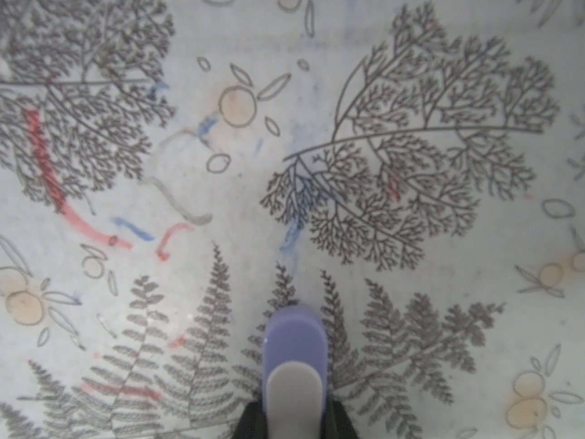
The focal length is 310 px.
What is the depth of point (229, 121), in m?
0.077
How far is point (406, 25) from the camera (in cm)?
7.2
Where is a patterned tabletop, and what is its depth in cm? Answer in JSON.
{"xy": [520, 330], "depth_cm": 9.0}
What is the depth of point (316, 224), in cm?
8.3
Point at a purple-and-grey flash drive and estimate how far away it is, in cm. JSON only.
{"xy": [292, 339], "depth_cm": 8.4}
